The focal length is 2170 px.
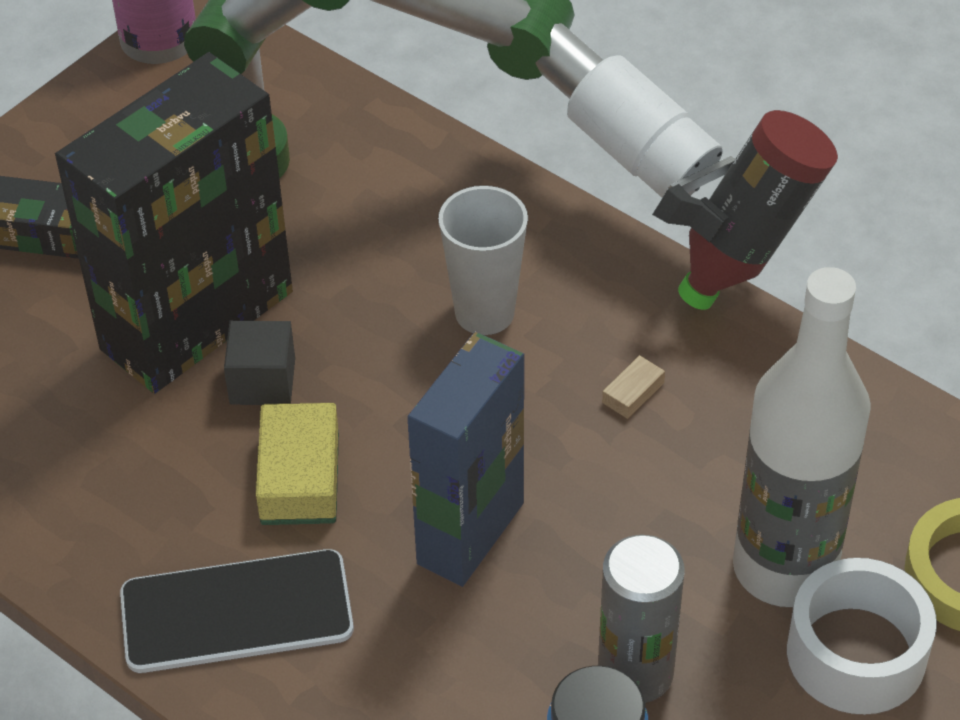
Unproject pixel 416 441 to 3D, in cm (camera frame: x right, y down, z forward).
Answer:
(-4.3, 5.5, 146.0)

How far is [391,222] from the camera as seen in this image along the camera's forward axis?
179.7 cm

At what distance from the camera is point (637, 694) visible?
1.379 metres

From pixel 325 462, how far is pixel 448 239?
7.62 inches

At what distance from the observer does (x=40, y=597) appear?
61.55 inches

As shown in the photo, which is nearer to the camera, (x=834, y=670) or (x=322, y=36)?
(x=834, y=670)

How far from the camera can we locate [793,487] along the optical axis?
144.3 centimetres

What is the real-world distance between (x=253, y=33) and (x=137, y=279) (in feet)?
0.770

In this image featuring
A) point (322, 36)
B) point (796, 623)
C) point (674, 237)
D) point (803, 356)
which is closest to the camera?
point (803, 356)

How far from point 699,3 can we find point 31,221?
176.0 cm

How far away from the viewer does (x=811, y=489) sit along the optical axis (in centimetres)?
144.2

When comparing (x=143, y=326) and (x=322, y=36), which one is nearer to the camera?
(x=143, y=326)

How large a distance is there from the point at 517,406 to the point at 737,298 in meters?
0.302

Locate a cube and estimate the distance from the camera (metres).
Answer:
[259, 362], 1.640 metres

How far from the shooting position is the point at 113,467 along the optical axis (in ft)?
5.373

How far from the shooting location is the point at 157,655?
1.521 m

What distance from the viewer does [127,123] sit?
1563mm

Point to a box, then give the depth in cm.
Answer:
[178,219], 158.3 cm

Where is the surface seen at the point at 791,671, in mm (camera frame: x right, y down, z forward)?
(217, 217, 1515)
